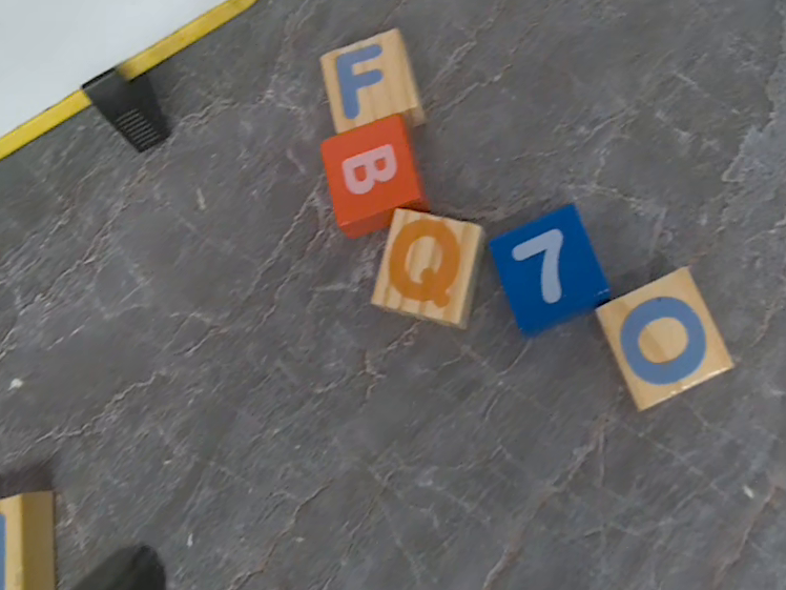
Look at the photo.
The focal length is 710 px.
Operator: Left or right: in which direction does the cube at x=555, y=283 need to move to be horizontally centred, with the camera kept still?
Robot: Left.
Operator: So the gripper opens to 4.1 centimeters. Is the cube at x=555, y=283 narrow enough for it?
Robot: Yes.
